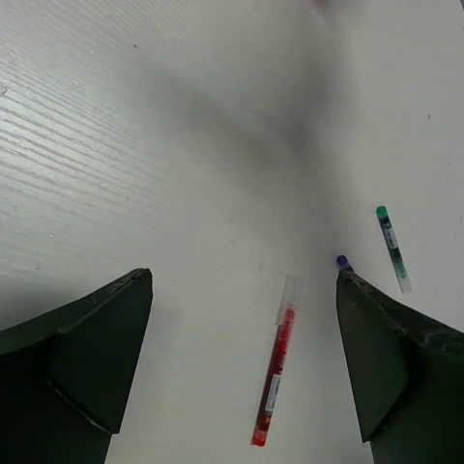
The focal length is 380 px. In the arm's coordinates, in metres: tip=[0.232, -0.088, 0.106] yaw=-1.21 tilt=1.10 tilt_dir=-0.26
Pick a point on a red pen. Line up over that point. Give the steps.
Red pen: at (275, 371)
Going straight down, the gripper lands at: (119, 257)
Gap right in the picture ≈ 0.130 m
Gap up in the picture ≈ -0.107 m
Picture right, in the arm's axes = (cos(yaw), sin(yaw)) = (cos(-1.21), sin(-1.21)) = (0.353, -0.936)
Picture up, in the arm's axes = (-sin(yaw), cos(yaw)) = (0.936, 0.353)
Move = gap right × picture right + gap up × picture up = 0.130 × (0.353, -0.936) + (-0.107) × (0.936, 0.353) = (-0.054, -0.159) m
Target = tip + move = (0.232, -0.088) + (-0.054, -0.159) = (0.178, -0.247) m
Length of the move = √((-0.054)² + (-0.159)²) = 0.168 m
Lined up before moving (within 0.02 m)? 0.168 ≥ 0.02, so no
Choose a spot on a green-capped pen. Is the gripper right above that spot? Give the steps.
Green-capped pen: at (391, 249)
Going straight down, the gripper lands at: (119, 257)
Gap right in the picture ≈ 0.341 m
Gap up in the picture ≈ -0.023 m, after correcting for the viewing angle (in raw pixels, the point is above the landing spot)
Picture right, in the arm's axes = (cos(yaw), sin(yaw)) = (cos(-1.21), sin(-1.21)) = (0.353, -0.936)
Picture up, in the arm's axes = (-sin(yaw), cos(yaw)) = (0.936, 0.353)
Move = gap right × picture right + gap up × picture up = 0.341 × (0.353, -0.936) + (-0.023) × (0.936, 0.353) = (0.099, -0.327) m
Target = tip + move = (0.232, -0.088) + (0.099, -0.327) = (0.331, -0.415) m
Length of the move = √(0.099² + (-0.327)²) = 0.342 m
Lined up (within 0.02 m)? 0.342 ≥ 0.02, so no
